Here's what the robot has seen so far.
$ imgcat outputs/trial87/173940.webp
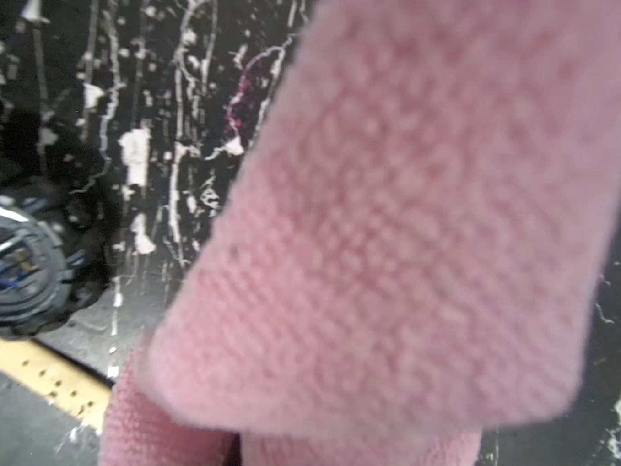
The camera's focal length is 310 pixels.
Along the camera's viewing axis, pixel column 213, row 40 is 11.4 cm out.
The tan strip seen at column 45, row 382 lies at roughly 10.6 cm from the camera.
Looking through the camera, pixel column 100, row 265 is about 10.7 cm away.
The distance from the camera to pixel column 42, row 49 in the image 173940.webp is 10.3 cm.
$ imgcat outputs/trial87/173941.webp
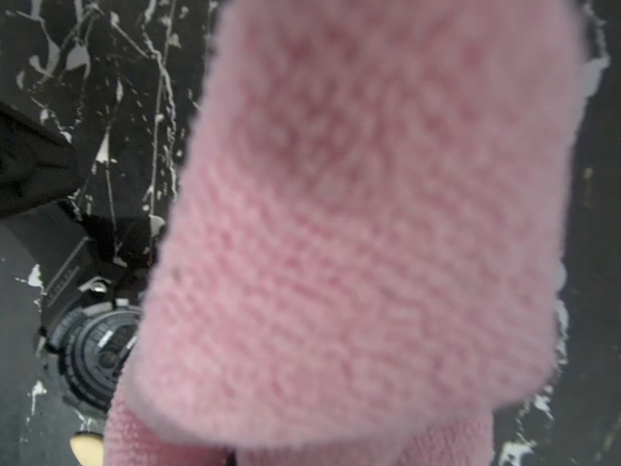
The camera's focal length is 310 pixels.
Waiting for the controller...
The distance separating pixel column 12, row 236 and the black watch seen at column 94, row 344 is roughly 6.0 cm.
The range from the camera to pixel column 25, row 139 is 7.9 cm.
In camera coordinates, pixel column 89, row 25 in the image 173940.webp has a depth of 10.6 cm.
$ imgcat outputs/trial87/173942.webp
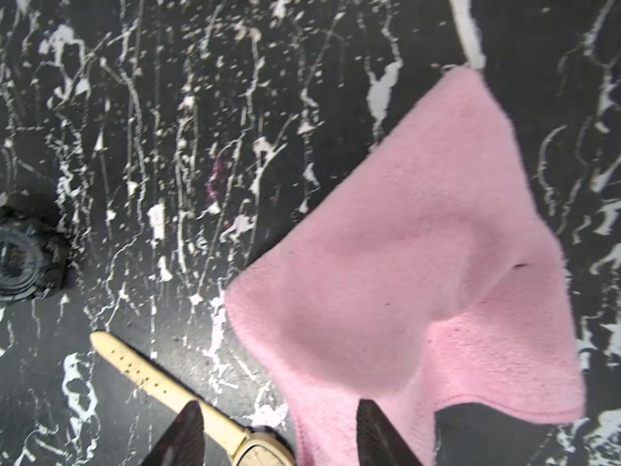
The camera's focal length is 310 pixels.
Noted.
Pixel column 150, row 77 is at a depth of 17.5 cm.
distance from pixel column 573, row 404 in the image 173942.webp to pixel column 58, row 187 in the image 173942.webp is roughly 28.9 cm
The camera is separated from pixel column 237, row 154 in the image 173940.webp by 11.8 cm.
